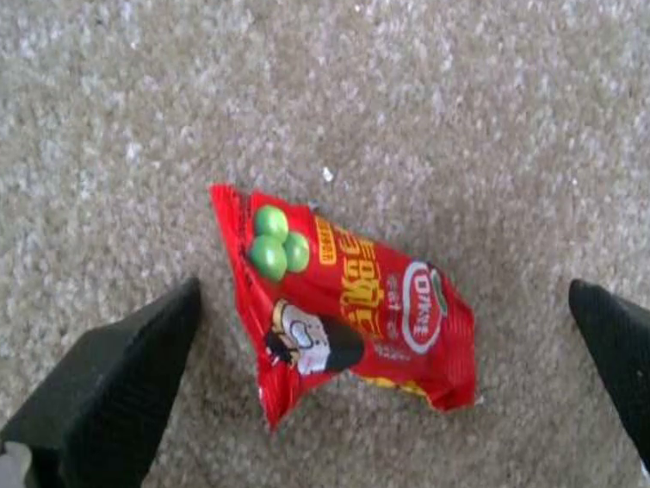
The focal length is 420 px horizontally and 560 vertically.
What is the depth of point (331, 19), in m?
0.12
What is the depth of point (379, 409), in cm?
11.8
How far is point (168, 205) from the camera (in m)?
0.11
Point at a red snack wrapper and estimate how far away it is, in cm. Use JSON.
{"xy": [342, 310], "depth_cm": 10.7}
